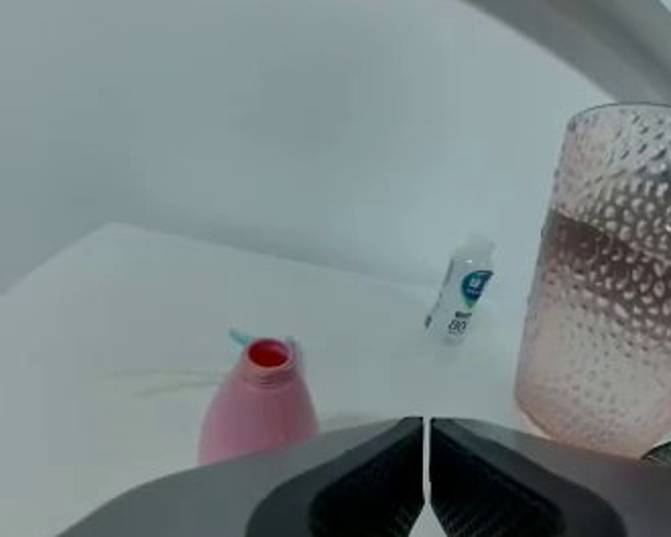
Of the pair the spot at pixel (330, 245) and the open-necked bottle at pixel (259, 401), the one farther out is the spot at pixel (330, 245).
Of the spot at pixel (409, 391) and the spot at pixel (446, 149), the one farther from the camera is the spot at pixel (446, 149).
From the look of it, the spot at pixel (344, 102) is 52.1 centimeters from the camera.
The scene depth at the spot at pixel (558, 17) is 41.2 centimeters.
The segment joining the open-necked bottle at pixel (259, 401) and the spot at pixel (446, 149) has a length of 55.3 centimeters.
The spot at pixel (558, 17) and the spot at pixel (224, 35) sit about 64.6 centimeters from each other.
